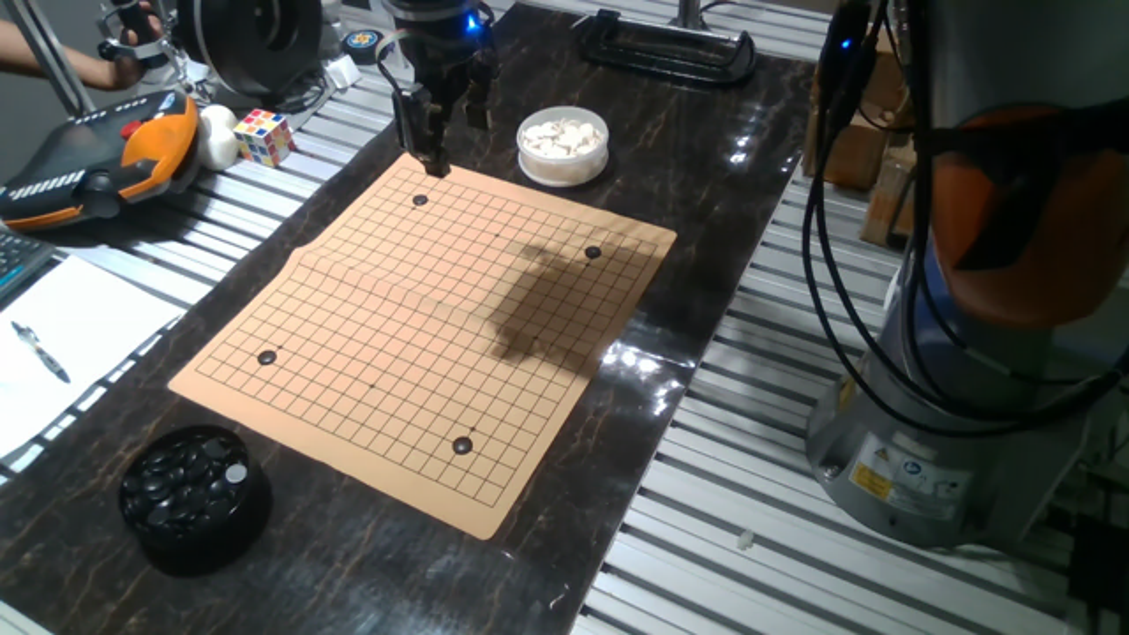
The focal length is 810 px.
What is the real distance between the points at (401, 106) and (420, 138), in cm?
3.3
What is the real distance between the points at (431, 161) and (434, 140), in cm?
2.5
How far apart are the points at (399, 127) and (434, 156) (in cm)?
5.1
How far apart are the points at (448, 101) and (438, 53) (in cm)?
5.4
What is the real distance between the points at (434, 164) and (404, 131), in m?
0.050
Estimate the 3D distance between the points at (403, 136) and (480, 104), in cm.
11.8
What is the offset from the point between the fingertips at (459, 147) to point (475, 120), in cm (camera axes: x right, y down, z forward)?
1.4, -3.3, 2.2
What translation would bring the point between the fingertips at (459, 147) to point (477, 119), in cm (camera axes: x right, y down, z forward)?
1.6, -3.4, 1.9
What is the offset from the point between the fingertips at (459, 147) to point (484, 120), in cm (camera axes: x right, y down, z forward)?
2.4, -3.1, 1.6
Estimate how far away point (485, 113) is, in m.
0.846
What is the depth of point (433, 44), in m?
0.712
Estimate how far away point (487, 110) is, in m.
0.846
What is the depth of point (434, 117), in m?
0.764
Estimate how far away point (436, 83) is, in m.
0.746
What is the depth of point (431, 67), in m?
0.729
